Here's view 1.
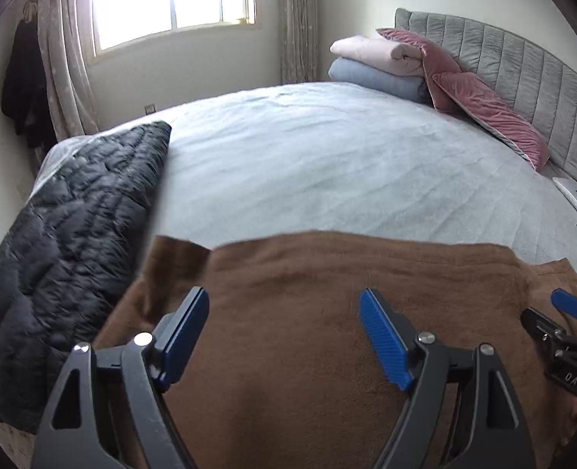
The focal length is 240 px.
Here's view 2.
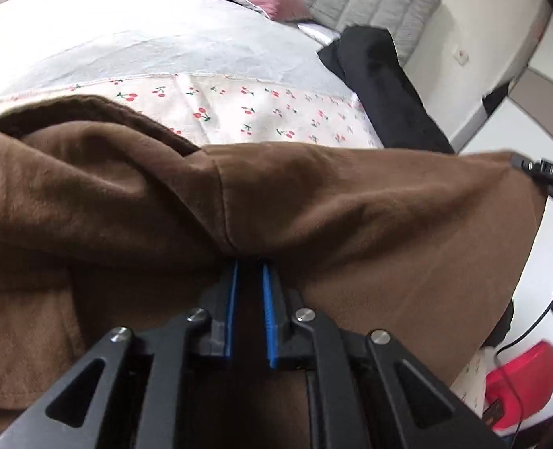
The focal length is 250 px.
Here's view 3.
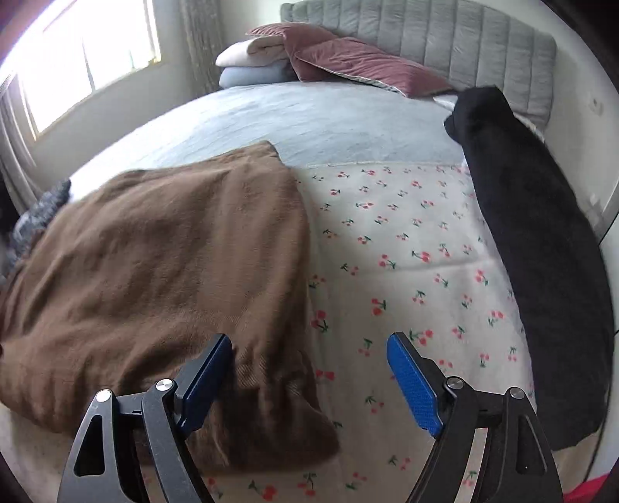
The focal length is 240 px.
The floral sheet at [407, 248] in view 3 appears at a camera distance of 19 cm.
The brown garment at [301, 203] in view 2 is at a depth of 12 cm.
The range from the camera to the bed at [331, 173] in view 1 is 36 cm.
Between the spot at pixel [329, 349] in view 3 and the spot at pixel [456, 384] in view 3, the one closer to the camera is the spot at pixel [456, 384] in view 3.
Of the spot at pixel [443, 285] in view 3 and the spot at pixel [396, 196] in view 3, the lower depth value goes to the spot at pixel [443, 285] in view 3.
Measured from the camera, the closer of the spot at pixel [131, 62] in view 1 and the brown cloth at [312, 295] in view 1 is the brown cloth at [312, 295] in view 1.
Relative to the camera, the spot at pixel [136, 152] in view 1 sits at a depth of 33 cm.
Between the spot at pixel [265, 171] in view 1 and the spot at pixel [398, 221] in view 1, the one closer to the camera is the spot at pixel [398, 221] in view 1.
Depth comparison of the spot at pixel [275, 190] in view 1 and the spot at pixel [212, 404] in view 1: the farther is the spot at pixel [275, 190] in view 1.
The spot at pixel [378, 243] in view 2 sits 13 cm from the camera.
